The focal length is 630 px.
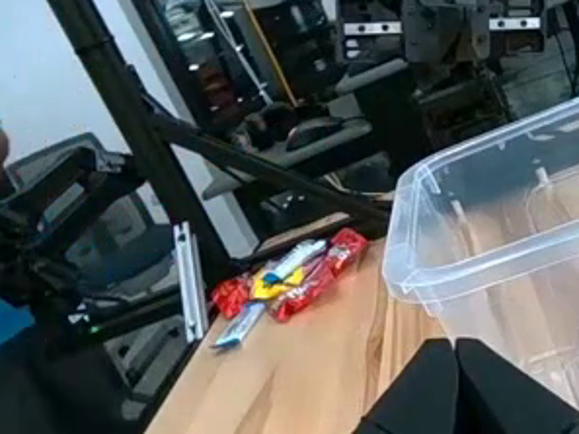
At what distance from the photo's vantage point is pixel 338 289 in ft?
2.22

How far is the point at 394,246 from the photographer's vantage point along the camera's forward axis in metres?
0.27

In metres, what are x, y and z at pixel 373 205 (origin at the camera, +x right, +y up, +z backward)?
(0.104, 0.014, -0.765)

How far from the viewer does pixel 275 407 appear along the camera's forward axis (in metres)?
0.51

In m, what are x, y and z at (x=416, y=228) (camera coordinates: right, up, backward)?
(0.061, -0.006, -0.297)

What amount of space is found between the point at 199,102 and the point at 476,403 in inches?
159.02

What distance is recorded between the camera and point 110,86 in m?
0.77

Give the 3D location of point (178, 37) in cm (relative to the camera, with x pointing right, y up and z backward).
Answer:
(-62.5, 104.5, -393.8)

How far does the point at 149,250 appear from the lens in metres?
3.31

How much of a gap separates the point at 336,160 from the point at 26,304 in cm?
58.8

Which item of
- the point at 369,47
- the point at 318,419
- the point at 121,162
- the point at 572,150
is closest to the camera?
the point at 572,150

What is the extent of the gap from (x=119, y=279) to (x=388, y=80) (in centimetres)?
232.8

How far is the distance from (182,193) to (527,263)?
627mm

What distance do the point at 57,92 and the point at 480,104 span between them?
10.577 ft

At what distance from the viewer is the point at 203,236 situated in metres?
0.82

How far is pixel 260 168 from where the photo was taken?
30.38 inches

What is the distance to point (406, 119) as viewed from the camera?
3.784 feet

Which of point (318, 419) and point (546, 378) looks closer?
point (546, 378)

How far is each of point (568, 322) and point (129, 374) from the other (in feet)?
10.62

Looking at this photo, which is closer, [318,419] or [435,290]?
[435,290]

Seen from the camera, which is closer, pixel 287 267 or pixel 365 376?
pixel 365 376

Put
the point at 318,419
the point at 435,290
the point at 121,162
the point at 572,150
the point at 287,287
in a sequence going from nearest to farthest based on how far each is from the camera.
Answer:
the point at 435,290, the point at 572,150, the point at 318,419, the point at 287,287, the point at 121,162

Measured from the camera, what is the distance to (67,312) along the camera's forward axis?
91.8cm
